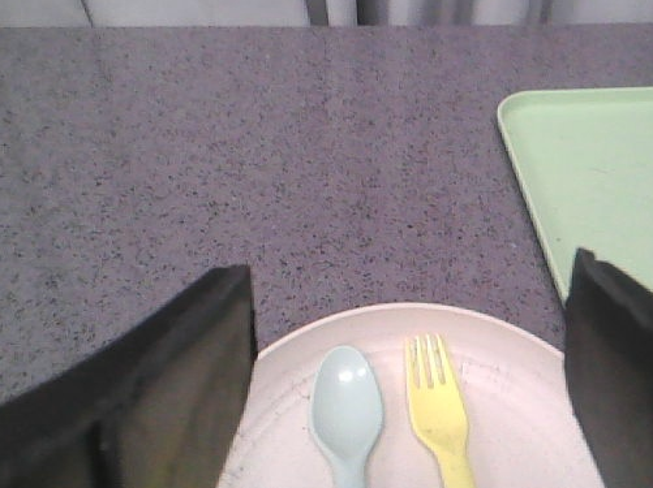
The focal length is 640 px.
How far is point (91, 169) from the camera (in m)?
0.425
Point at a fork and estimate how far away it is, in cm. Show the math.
Location: (437, 405)
Opposite edges: (410, 421), (466, 413)
Size in pixels = sqrt((466 - 410)^2 + (421 - 413)^2) = 57 px
Actual size: about 2.5 cm
Depth = focal length * actual size / size in pixels = 640 * 2.5 / 57 = 28.1 cm
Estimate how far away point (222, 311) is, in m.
0.096
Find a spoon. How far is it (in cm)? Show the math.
Location: (347, 406)
Opposite edges: (309, 421), (382, 421)
Size in pixels = 382 - 309 = 73 px
Actual size: about 3.2 cm
Depth = focal length * actual size / size in pixels = 640 * 3.2 / 73 = 28.1 cm
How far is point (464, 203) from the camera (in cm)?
41.1
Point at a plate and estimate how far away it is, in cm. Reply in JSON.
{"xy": [527, 445], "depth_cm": 28.8}
